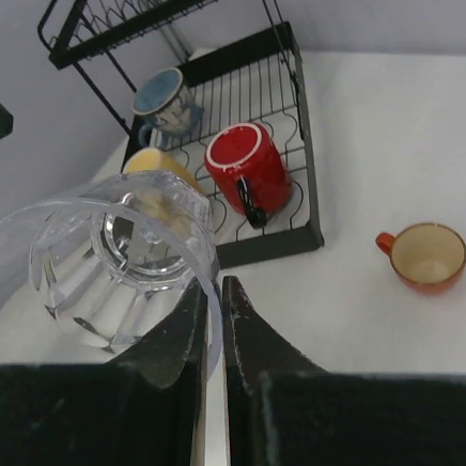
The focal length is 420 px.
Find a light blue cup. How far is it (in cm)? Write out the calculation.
Position in the image: (169, 110)
Opposite edges: (145, 83), (177, 137)
Apparent span = sqrt((177 - 145)**2 + (137 - 83)**2) = 63 px
Actual span ~ 9.9 cm
Depth = focal length * actual span / apparent span = 420 * 9.9 / 63 = 66.0 cm
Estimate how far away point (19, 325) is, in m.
0.148
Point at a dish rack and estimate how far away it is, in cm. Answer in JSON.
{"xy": [250, 80], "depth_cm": 71.2}
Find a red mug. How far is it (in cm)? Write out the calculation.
Position in the image: (243, 160)
Opposite edges: (223, 129), (275, 210)
Apparent span = sqrt((275 - 223)**2 + (210 - 129)**2) = 96 px
Actual span ~ 11.7 cm
Depth = focal length * actual span / apparent span = 420 * 11.7 / 96 = 51.2 cm
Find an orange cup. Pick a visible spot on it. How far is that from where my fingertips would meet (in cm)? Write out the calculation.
Where the fingertips would meet: pixel (217, 286), depth ~ 14.9 cm
Orange cup: pixel (428, 252), depth ~ 41.2 cm
Ahead = object depth - fingertip depth = 41.2 - 14.9 = 26.3 cm
Right of the fingertips ~ 20.2 cm
Down from the fingertips ~ 0.3 cm
Distance = sqrt(ahead**2 + right**2 + down**2) = sqrt(26.3**2 + 20.2**2 + 0.3**2) = 33.2 cm
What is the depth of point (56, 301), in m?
0.161
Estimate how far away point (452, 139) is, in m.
0.494
